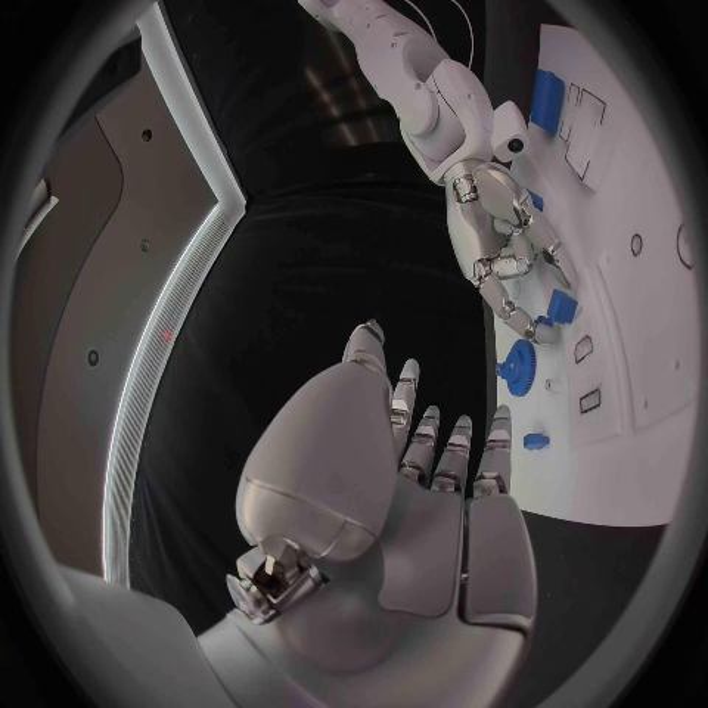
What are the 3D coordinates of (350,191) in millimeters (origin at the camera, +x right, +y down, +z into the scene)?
(-45, -868, 1165)

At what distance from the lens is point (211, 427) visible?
744 mm

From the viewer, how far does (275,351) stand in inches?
32.37

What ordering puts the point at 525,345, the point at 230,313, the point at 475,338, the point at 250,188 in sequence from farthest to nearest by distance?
the point at 250,188 > the point at 230,313 > the point at 475,338 > the point at 525,345

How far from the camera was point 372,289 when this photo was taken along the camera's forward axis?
0.857 meters

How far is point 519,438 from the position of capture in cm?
19.5

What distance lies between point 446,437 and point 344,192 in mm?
1269

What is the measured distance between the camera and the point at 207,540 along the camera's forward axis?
56.0cm

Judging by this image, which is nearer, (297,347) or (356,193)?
(297,347)

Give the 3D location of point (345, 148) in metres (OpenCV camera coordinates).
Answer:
(-0.068, -0.994, 0.967)

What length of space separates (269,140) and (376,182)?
759mm

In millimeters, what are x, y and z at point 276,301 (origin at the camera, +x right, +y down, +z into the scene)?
(-390, -210, 921)

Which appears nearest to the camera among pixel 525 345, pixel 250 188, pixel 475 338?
pixel 525 345

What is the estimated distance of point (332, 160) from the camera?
1.038 metres

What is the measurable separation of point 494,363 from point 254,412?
0.804m

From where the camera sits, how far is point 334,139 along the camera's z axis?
3.063 ft

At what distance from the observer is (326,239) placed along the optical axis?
1021 millimetres

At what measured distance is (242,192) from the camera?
1.286 metres

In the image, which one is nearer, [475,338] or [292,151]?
[475,338]

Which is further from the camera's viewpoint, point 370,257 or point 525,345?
point 370,257

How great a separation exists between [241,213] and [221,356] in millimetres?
1062

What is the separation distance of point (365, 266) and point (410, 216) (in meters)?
0.399

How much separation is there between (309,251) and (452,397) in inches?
34.92
